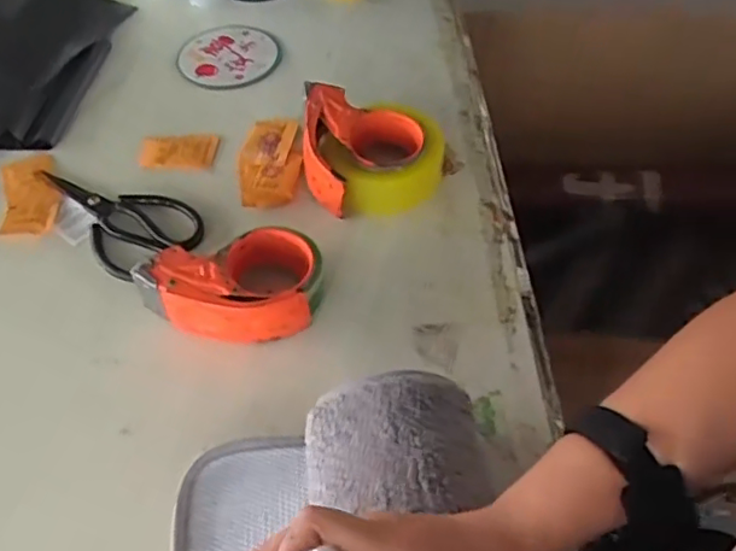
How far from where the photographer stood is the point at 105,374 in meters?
0.598

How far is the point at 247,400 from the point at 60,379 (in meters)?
0.165

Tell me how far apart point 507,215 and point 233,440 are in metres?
0.360

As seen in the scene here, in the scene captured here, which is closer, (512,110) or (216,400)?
(216,400)

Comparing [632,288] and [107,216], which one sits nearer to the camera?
[107,216]

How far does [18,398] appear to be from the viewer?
0.585 m

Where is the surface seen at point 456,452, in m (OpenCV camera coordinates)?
(0.057, 0.115, 0.451)

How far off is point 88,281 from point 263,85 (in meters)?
0.344

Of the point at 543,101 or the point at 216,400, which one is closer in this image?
the point at 216,400

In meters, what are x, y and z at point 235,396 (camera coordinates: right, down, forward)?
(-0.114, 0.103, 0.592)

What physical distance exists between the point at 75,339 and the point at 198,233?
6.38 inches

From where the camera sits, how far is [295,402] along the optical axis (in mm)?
579

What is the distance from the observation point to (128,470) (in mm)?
558

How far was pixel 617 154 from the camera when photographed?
1.483 meters

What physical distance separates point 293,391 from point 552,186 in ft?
3.483

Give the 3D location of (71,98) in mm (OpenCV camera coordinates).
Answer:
(-373, -223, 837)

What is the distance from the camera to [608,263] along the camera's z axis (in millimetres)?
1391

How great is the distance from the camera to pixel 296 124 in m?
0.798

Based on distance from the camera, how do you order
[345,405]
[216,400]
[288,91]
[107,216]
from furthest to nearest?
[288,91] > [107,216] > [216,400] > [345,405]

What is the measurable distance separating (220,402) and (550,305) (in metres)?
0.939

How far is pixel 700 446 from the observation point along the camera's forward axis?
0.383 m

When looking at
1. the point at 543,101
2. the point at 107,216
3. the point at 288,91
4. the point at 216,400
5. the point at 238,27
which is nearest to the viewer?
the point at 216,400

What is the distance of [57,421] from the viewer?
0.575 m
